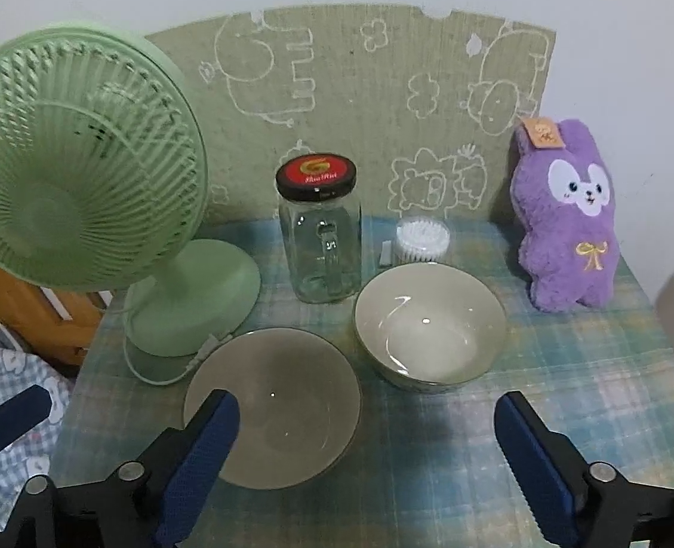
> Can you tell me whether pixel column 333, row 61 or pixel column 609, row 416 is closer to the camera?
pixel column 609, row 416
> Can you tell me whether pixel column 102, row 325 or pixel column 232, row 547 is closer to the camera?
pixel column 232, row 547
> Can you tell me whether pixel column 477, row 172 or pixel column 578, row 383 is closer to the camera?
pixel column 578, row 383
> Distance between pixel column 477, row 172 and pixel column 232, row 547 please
about 466 millimeters
